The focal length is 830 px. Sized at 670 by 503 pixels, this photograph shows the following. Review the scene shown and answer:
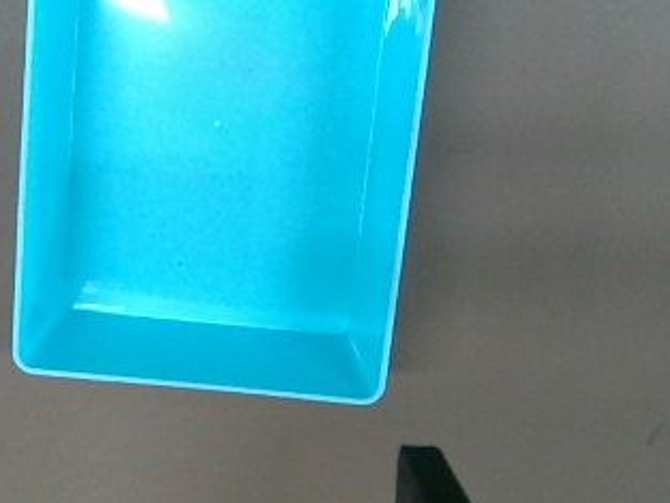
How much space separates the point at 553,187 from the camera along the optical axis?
0.637 m

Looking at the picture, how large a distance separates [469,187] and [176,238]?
0.219 meters

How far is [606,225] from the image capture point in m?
0.650

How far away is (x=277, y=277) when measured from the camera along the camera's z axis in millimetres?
628

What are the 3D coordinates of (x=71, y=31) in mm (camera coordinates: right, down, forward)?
(-182, -153, 547)

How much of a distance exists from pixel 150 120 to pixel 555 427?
1.281ft

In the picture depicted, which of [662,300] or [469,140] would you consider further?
[662,300]

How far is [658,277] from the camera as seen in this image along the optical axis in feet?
2.184

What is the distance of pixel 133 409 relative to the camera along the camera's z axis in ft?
2.110

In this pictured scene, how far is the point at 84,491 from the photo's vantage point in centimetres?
65.6

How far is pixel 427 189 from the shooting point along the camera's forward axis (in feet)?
2.054

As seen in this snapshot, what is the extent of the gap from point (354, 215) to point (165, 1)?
0.207 metres

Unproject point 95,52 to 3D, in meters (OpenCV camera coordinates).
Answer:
(-0.171, -0.142, 0.569)

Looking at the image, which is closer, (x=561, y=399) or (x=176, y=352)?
(x=176, y=352)

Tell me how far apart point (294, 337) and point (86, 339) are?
154 mm

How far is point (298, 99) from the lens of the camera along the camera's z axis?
0.596 meters

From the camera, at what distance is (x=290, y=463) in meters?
0.670

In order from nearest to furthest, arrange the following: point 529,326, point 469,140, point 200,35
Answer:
point 200,35, point 469,140, point 529,326

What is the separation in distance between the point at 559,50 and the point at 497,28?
0.156ft

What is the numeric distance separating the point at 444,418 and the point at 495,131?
0.737 ft

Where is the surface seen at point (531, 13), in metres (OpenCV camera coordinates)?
(0.138, -0.169, 0.602)

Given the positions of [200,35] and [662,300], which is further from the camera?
[662,300]

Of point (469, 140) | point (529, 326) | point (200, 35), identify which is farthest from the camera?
point (529, 326)
